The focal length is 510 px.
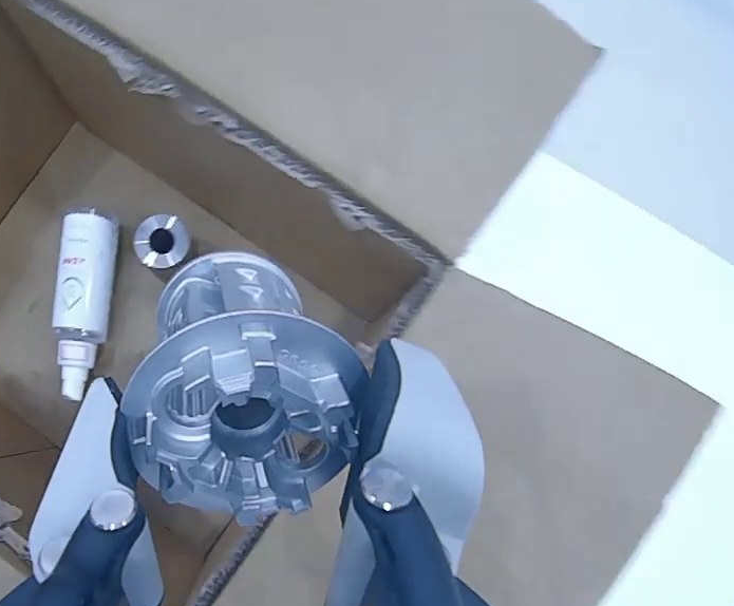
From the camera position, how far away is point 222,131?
27.3cm

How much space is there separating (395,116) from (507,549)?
208 millimetres

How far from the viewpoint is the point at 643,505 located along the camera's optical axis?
21.6cm

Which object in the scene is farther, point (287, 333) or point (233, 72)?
point (233, 72)

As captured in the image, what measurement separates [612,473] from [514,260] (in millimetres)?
243

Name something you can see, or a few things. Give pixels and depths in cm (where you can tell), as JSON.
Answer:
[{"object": "small metal ring", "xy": [163, 241]}, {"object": "white bottle", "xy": [87, 279], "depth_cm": 33.8}]

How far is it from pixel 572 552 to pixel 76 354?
0.32 meters

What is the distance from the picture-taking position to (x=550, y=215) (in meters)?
0.45

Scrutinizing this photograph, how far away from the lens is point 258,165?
11.09 inches

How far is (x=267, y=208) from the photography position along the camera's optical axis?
1.075 feet

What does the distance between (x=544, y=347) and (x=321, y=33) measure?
19.3 cm

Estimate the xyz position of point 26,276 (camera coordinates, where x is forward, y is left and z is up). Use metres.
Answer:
(0.366, 0.268, 0.021)

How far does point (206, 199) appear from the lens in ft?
1.25

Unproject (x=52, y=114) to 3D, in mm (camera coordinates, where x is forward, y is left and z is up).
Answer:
(365, 238, 143)

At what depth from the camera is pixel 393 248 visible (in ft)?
0.90

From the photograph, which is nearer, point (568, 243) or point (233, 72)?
point (233, 72)

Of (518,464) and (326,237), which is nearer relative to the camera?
(518,464)

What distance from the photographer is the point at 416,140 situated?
27.6 cm
